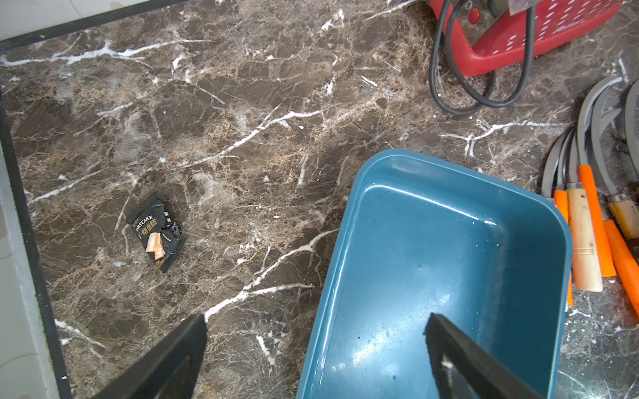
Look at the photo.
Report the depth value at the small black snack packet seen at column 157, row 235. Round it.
About 26 centimetres.
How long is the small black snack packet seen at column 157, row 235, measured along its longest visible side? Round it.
Estimated 8 centimetres.
